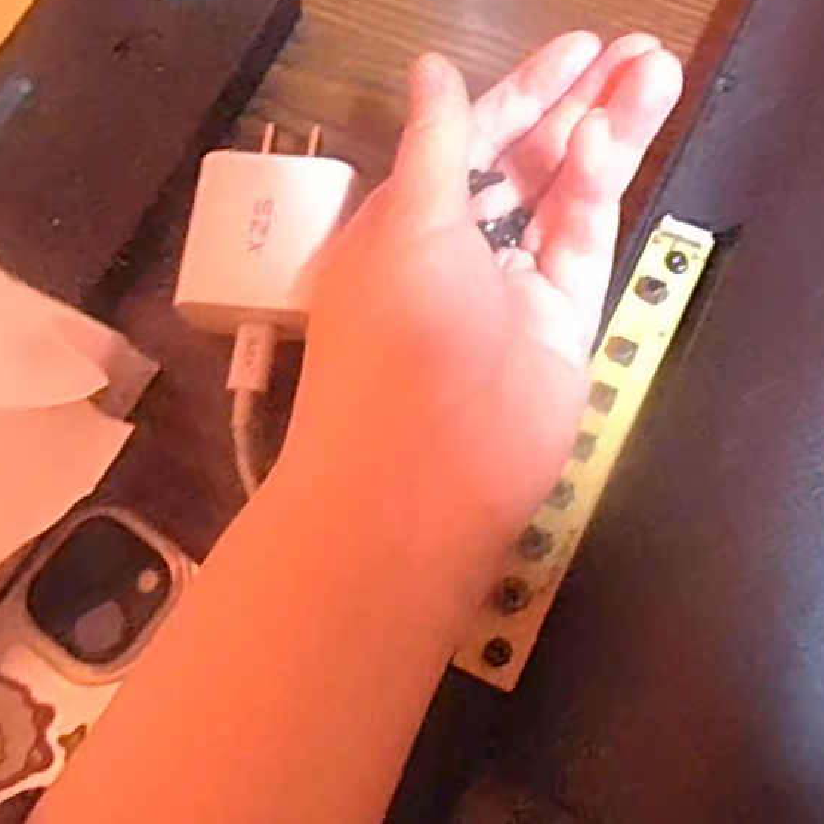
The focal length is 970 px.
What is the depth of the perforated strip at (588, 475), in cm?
23.7
